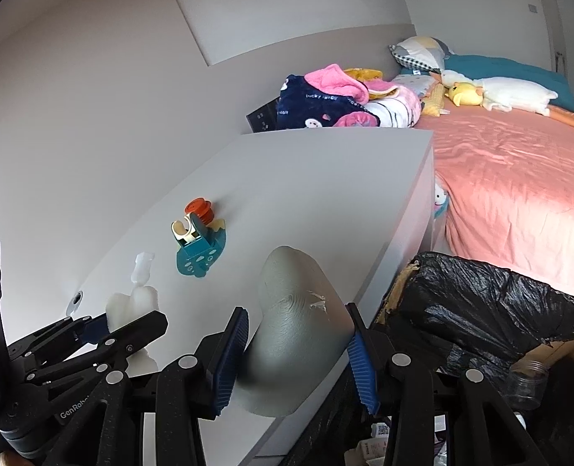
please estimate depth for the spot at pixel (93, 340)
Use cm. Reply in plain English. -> The picture puts the spot at pixel (93, 340) at a depth of 13.9 centimeters.
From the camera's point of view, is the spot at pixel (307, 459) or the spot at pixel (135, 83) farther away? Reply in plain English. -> For the spot at pixel (135, 83) versus the spot at pixel (307, 459), the deeper object is the spot at pixel (135, 83).
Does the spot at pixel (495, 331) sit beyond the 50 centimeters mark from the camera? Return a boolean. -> false
